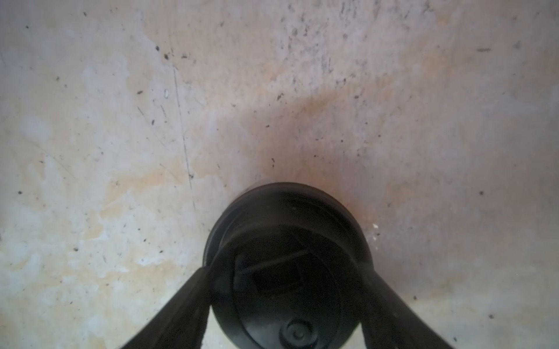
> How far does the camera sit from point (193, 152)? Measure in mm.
105mm
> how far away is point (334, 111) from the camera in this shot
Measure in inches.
3.8in
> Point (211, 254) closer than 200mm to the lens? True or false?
true
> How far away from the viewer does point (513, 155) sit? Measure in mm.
91mm
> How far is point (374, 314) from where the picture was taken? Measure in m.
0.078m
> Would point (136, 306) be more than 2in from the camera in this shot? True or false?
true
